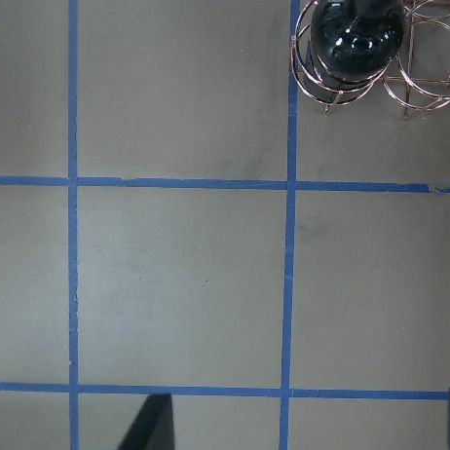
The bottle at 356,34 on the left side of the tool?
no

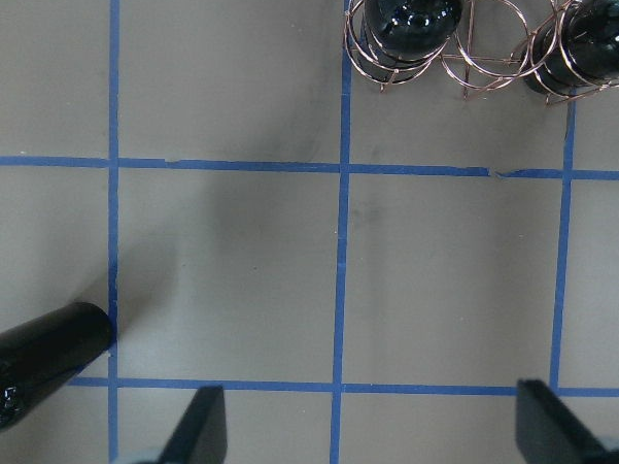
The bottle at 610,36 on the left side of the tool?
no

